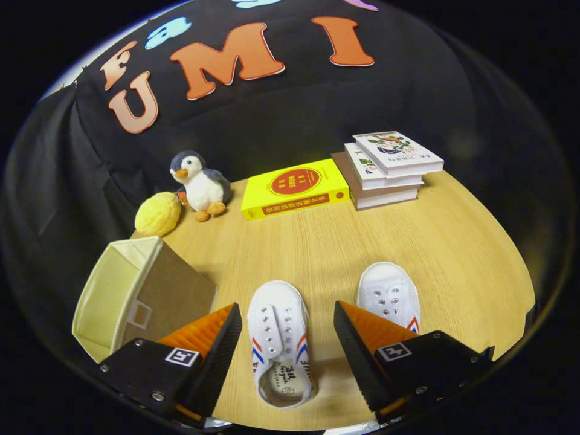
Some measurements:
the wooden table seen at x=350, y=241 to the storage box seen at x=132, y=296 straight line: 368 millimetres.
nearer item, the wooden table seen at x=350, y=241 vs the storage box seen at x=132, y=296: The storage box.
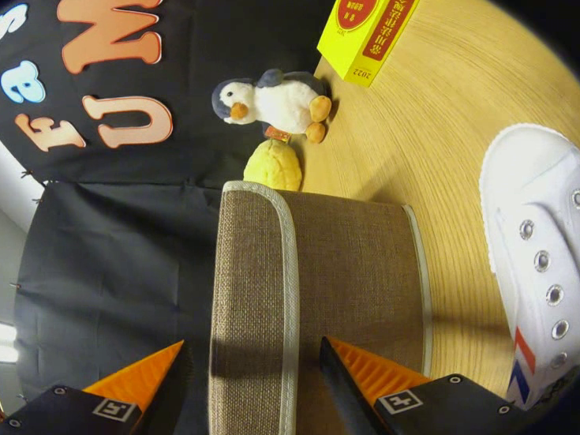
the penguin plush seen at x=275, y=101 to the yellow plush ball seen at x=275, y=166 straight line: 151 millimetres.
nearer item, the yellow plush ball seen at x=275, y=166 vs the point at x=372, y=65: The point at x=372, y=65.
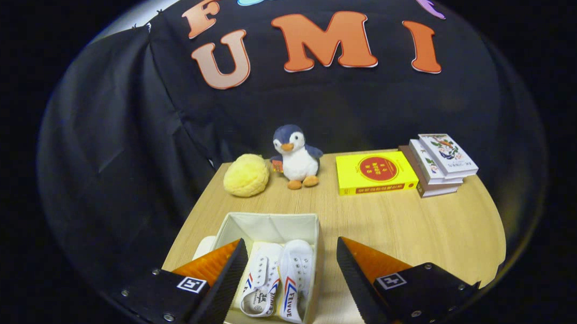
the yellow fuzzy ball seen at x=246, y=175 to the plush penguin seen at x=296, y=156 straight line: 173 millimetres.
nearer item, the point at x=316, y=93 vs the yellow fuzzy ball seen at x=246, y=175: The yellow fuzzy ball seen at x=246, y=175.
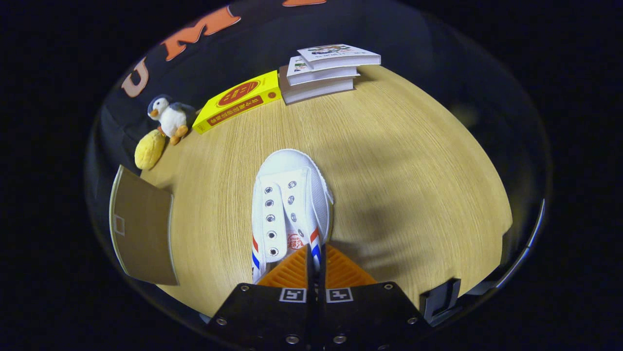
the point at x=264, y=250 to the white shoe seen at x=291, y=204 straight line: 56 millimetres.
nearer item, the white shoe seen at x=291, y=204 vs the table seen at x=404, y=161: The white shoe.
